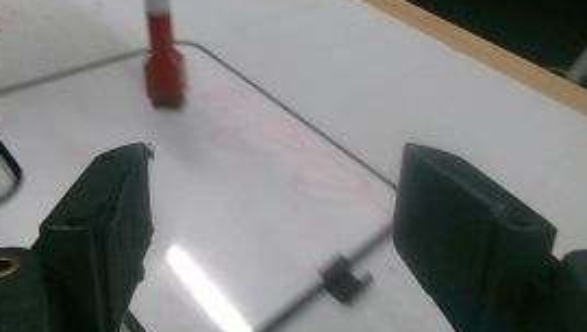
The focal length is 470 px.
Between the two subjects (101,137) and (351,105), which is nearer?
(101,137)

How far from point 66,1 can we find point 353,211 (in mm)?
284

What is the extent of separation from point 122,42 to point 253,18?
0.118 meters

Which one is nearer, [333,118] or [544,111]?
[333,118]

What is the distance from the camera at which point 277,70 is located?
34.5 cm

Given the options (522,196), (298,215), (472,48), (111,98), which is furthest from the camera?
(472,48)

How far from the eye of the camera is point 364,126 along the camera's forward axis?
0.316 metres

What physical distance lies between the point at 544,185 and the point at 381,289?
0.499 ft

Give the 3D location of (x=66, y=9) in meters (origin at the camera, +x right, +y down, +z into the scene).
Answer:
(-0.177, -0.122, 0.349)

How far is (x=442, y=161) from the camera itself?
96 mm

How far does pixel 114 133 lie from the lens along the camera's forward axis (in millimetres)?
253

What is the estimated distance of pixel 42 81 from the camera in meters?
0.275

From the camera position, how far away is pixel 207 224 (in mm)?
222

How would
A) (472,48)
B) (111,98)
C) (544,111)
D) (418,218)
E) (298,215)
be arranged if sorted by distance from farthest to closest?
1. (472,48)
2. (544,111)
3. (111,98)
4. (298,215)
5. (418,218)

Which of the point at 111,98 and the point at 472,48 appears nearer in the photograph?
the point at 111,98

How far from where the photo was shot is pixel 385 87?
1.180ft

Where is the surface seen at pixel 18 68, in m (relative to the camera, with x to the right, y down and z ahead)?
(-0.176, -0.063, 0.282)

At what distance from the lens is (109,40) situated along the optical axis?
0.329 meters

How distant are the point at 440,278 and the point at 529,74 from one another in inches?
17.01

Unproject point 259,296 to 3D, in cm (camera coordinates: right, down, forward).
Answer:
(-1.5, 5.6, 20.2)

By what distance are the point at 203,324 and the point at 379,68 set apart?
0.855 ft

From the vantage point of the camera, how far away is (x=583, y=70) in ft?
5.022

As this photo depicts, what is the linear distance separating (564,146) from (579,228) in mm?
83
